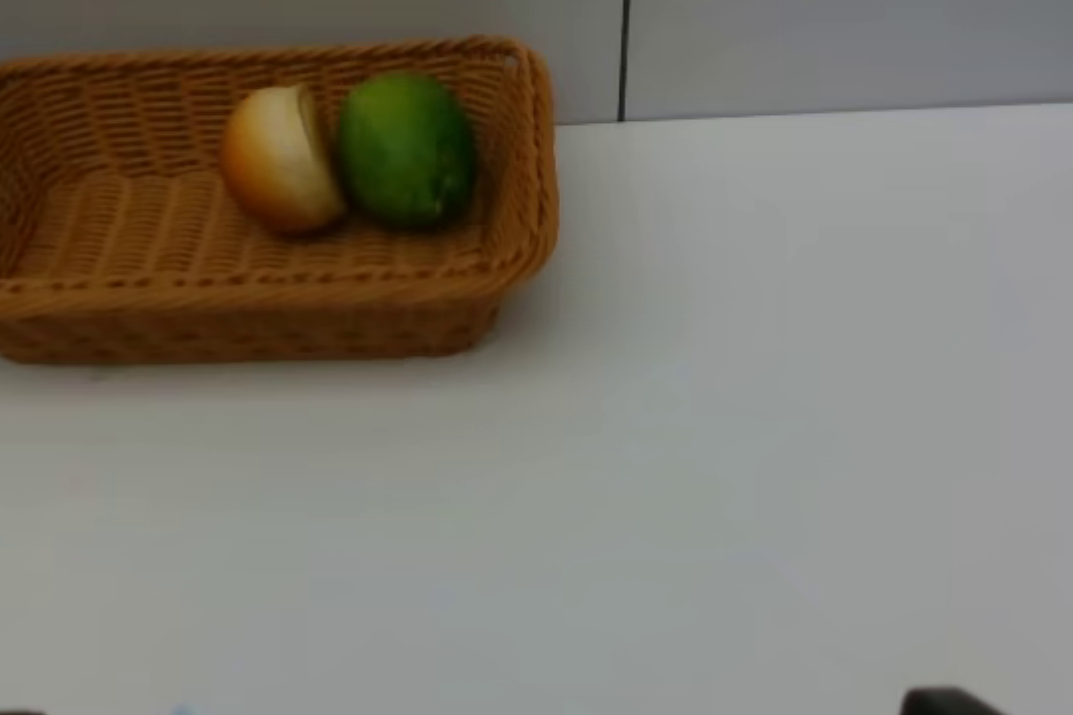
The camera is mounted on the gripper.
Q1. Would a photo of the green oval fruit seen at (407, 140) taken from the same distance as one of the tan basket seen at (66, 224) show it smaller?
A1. yes

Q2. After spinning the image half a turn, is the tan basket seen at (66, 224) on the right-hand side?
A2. yes

